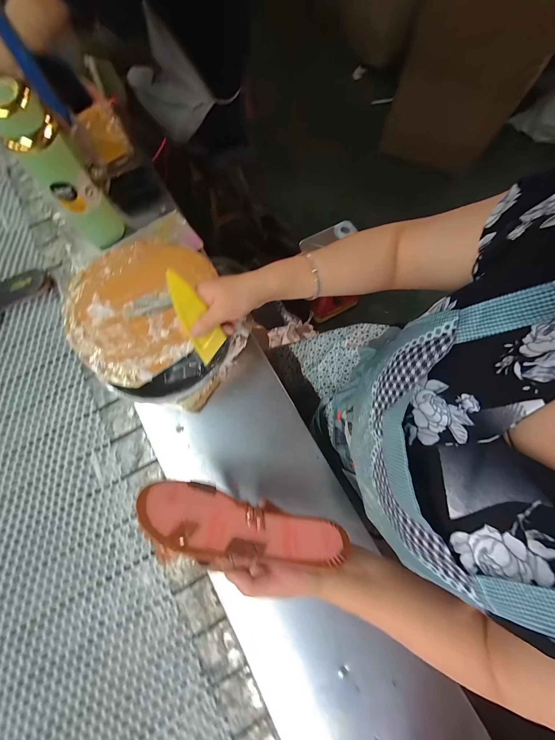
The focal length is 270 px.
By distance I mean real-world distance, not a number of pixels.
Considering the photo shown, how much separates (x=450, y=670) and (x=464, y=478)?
0.251 meters

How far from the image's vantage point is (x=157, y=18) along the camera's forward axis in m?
0.687

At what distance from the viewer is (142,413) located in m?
0.476

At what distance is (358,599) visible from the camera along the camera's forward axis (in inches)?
11.63

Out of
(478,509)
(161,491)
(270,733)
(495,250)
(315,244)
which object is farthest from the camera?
(315,244)

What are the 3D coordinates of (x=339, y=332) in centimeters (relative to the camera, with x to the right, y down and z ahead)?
(13.2, -7.9, 58.0)

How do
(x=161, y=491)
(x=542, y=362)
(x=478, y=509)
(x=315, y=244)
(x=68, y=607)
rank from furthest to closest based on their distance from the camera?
1. (x=315, y=244)
2. (x=68, y=607)
3. (x=161, y=491)
4. (x=478, y=509)
5. (x=542, y=362)

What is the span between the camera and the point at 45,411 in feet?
1.647

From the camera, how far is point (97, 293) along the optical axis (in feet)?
1.455

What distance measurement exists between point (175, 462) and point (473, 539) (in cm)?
40.6

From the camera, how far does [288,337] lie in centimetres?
117.2

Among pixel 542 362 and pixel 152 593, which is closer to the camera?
pixel 542 362

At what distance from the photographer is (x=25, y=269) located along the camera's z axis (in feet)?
1.916

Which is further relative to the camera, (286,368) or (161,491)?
(286,368)

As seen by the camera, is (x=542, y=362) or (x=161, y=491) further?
(x=161, y=491)

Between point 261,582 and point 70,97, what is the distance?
2.982 feet

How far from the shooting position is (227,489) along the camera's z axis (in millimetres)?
444

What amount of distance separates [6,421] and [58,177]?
433 mm

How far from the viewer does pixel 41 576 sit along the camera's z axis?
43.8cm

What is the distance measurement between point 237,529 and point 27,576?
0.407 m

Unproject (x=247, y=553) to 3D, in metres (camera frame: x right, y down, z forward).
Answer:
(-0.032, 0.195, 0.289)

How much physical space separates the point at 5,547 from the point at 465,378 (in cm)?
69.7

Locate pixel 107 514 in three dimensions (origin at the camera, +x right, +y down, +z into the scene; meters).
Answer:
(-0.285, 0.243, 0.458)
